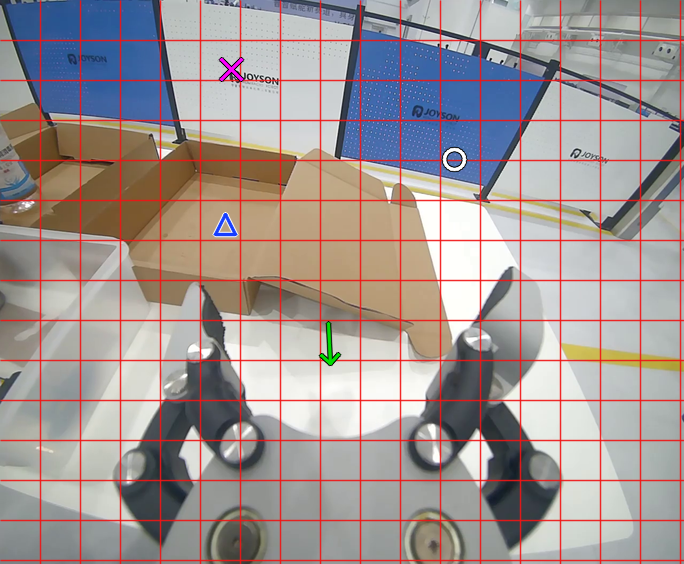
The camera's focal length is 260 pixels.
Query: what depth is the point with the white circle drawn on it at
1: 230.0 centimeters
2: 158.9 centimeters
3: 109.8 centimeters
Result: 1
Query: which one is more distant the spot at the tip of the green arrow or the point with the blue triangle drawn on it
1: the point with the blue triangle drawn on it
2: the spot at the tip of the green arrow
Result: 1
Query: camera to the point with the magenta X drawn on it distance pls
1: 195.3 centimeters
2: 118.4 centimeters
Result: 1
